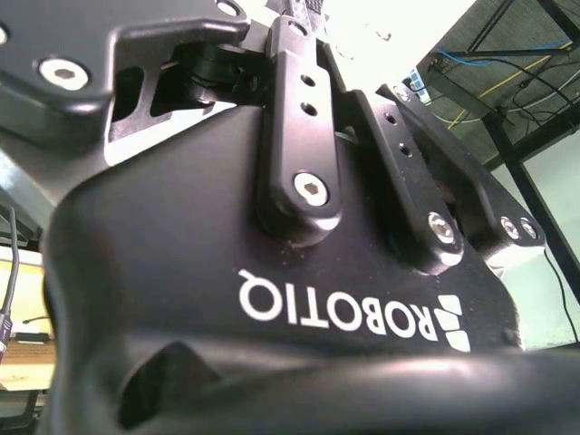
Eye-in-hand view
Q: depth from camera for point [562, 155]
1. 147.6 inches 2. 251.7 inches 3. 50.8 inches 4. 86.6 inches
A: 3
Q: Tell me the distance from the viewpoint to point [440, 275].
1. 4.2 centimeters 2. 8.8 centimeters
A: 2
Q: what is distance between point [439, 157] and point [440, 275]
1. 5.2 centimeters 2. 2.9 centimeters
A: 1
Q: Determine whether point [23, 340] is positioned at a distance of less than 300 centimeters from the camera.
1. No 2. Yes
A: 2
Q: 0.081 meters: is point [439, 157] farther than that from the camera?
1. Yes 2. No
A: 1
